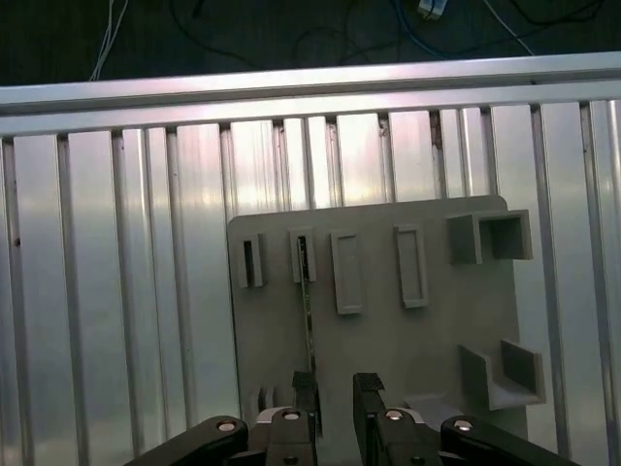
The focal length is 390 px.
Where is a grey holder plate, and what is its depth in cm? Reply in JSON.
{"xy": [398, 301], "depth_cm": 27.9}
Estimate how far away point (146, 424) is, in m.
0.28
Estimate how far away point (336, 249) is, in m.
0.27
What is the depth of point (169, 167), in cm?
28.8
